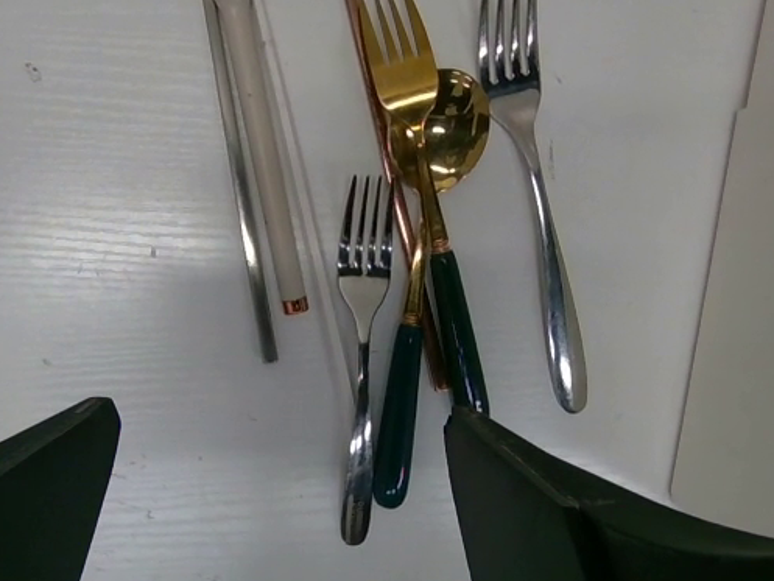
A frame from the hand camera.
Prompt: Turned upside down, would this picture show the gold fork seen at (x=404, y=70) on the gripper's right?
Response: no

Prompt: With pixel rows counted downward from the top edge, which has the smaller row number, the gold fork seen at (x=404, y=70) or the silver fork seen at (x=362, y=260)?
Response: the gold fork

